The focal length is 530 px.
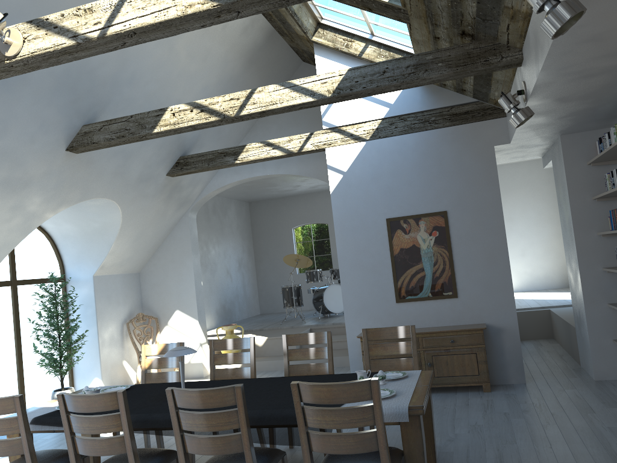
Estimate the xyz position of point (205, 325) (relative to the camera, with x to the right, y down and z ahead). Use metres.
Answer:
(-1.72, 1.58, 8.95)

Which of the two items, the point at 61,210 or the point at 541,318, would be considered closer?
the point at 61,210

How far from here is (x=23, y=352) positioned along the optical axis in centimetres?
721

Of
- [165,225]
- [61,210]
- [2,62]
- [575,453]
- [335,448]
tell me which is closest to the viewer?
[335,448]

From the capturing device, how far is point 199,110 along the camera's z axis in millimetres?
5220

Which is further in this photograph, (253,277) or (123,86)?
(253,277)

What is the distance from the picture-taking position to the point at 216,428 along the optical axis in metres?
2.92

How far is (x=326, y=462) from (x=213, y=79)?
5191 mm

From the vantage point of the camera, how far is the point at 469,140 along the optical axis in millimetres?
6383

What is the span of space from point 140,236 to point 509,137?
5.43 metres

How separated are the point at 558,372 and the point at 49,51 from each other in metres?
6.25

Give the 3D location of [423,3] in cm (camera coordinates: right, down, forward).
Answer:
(93, -184, 432)

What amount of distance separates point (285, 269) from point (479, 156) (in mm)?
8086

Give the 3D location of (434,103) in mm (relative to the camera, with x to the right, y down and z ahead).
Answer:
(1539, -1554, 6514)

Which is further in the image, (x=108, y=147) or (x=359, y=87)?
(x=108, y=147)

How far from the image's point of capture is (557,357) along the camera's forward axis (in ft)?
23.9

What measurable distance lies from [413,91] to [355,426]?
4.85 m

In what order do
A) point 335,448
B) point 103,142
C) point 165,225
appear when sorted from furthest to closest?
1. point 165,225
2. point 103,142
3. point 335,448

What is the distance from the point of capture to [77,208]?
23.7 ft

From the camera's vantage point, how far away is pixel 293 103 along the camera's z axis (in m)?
4.95

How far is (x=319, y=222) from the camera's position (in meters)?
13.6

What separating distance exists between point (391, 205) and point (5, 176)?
4.25m

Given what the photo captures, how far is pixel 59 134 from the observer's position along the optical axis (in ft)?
17.8
